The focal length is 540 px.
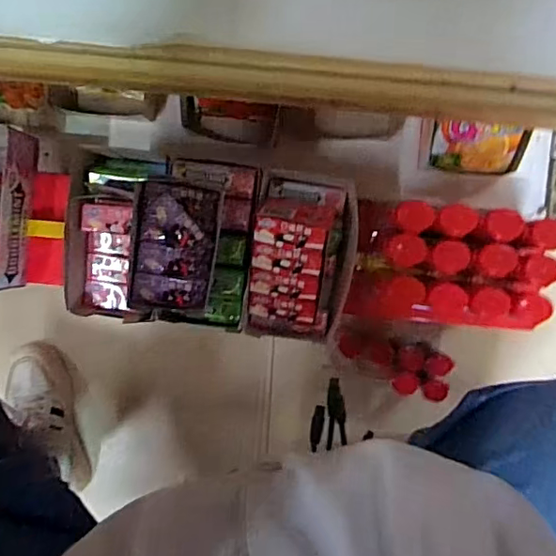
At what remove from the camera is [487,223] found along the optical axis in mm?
487

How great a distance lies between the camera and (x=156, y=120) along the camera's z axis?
650mm

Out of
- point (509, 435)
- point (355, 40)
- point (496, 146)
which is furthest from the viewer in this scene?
point (496, 146)

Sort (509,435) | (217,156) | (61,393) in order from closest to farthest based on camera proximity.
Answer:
(509,435), (217,156), (61,393)

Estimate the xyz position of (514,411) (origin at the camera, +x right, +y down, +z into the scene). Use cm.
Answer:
(23.6, 13.4, 53.7)

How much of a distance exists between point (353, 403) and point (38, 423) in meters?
0.436

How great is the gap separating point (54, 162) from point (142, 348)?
0.952 feet

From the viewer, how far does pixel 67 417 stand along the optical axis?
759mm

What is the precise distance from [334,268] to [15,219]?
0.328 m

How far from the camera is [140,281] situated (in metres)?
0.494

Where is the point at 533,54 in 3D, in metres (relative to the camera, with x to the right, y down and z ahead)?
(0.206, -0.180, 0.433)

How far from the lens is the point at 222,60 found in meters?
0.423

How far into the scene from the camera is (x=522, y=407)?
0.535 metres

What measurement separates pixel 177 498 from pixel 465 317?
321 mm

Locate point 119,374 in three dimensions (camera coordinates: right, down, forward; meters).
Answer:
(-0.234, 0.142, 0.795)

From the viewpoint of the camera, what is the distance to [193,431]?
810 mm

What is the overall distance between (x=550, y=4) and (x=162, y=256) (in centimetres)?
37.8

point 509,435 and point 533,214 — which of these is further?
point 533,214

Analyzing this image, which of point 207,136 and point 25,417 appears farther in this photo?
point 25,417

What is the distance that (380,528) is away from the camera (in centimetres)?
24.1

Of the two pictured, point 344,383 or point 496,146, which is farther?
point 344,383

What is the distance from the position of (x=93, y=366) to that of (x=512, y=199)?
0.618 meters

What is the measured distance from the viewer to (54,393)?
744 millimetres
